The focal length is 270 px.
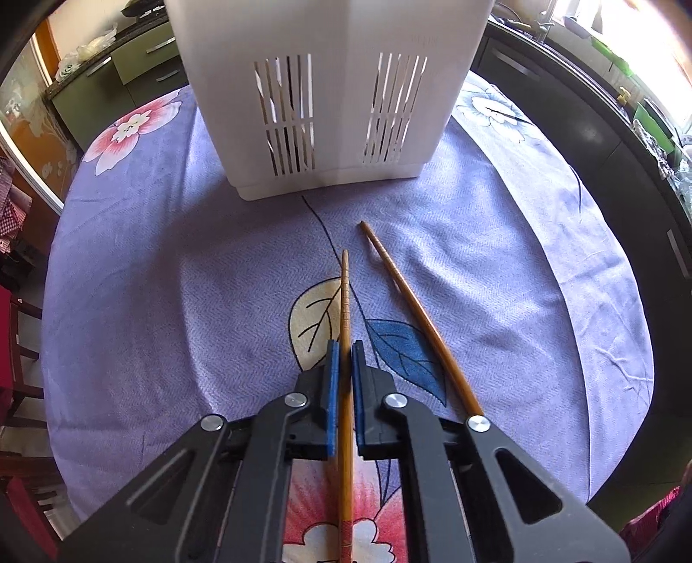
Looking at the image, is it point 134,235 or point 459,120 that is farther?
point 459,120

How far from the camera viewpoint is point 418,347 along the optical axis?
0.441 feet

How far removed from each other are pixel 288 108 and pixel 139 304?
0.475 feet

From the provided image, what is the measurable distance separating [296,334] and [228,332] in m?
0.038

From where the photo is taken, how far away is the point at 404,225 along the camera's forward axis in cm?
16.3

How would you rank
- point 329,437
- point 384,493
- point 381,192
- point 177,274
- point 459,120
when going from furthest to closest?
point 459,120 → point 381,192 → point 177,274 → point 384,493 → point 329,437

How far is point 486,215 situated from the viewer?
17.1 cm

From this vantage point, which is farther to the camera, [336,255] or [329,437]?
[336,255]

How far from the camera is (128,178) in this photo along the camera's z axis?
17.3cm

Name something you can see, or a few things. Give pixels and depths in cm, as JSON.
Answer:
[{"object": "thin brown wooden chopstick", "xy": [345, 298], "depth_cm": 13.8}, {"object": "slotted white plastic holder", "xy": [328, 91], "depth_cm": 9.9}, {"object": "purple floral tablecloth", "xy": [173, 303], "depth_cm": 13.5}]

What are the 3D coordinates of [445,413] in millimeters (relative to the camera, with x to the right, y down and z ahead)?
(54, 69, 122)

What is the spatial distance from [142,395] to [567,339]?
11.12 inches

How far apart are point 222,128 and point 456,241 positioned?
0.151m

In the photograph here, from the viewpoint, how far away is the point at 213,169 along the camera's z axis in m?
0.174

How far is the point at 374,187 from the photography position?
17.1cm

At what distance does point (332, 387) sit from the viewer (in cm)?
8.6

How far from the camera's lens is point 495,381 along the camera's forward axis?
128mm

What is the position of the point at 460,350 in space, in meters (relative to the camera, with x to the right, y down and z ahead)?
(0.065, 0.037, 0.135)
